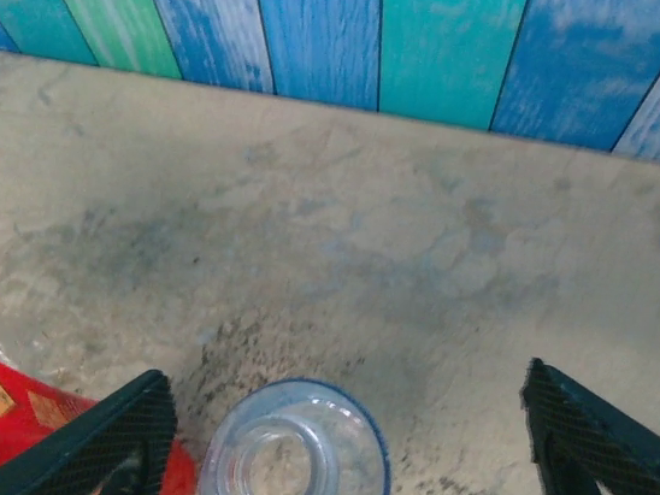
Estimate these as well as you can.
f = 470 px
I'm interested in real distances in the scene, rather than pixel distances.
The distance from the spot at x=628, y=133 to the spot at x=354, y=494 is 339 mm.
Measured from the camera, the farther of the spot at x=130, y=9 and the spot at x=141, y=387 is the spot at x=130, y=9.
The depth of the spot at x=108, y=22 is 414 mm.
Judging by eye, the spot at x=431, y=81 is 363 mm from the camera.
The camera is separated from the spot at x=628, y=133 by 347 mm.
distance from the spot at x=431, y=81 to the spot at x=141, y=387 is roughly 338 mm
